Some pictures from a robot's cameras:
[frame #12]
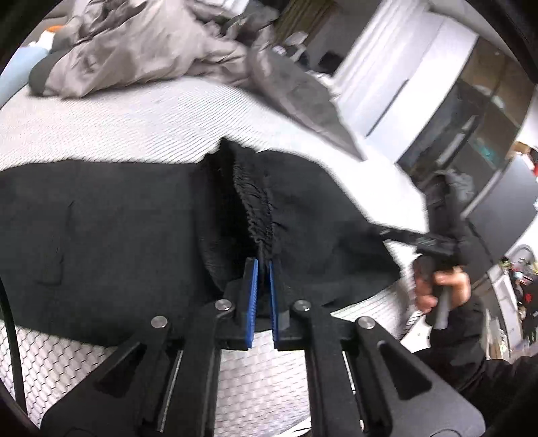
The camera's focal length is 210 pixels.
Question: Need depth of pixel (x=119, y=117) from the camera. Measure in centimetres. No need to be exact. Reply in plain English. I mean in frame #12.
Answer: It's 30cm away.

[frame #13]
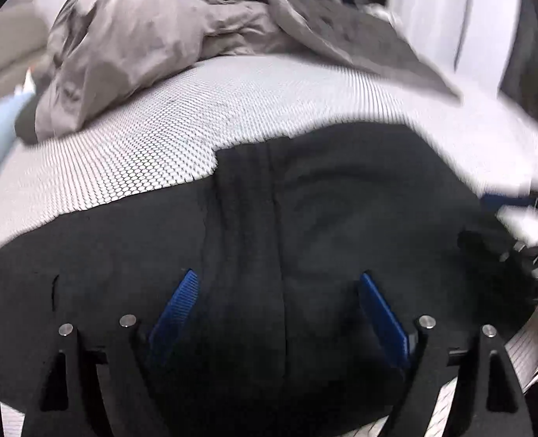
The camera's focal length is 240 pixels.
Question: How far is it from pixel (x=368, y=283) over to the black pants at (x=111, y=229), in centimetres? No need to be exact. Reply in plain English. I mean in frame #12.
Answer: Close to 30cm.

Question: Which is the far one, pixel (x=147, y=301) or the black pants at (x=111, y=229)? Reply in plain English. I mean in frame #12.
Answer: The black pants at (x=111, y=229) is deeper.

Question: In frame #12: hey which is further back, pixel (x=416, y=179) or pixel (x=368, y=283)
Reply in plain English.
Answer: Pixel (x=416, y=179), by depth.

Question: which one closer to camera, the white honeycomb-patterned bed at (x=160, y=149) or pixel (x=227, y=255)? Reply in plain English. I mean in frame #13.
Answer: I'd say pixel (x=227, y=255).

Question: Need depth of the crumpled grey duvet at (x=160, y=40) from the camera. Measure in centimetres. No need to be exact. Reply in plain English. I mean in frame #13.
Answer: Roughly 37cm.

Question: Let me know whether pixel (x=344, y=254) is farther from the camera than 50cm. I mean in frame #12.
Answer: no

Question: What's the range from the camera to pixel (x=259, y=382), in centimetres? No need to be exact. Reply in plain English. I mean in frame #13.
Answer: Close to 11cm.

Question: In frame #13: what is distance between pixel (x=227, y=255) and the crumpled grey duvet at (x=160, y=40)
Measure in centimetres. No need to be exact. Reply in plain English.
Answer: It comes to 50cm.

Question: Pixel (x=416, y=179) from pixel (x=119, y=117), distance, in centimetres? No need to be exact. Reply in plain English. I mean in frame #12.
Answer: It's about 239cm.

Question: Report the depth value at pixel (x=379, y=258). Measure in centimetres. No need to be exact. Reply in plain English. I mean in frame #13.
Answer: 16cm, roughly.

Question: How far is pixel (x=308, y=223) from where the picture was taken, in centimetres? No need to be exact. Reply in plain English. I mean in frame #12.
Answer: Looks like 25cm.

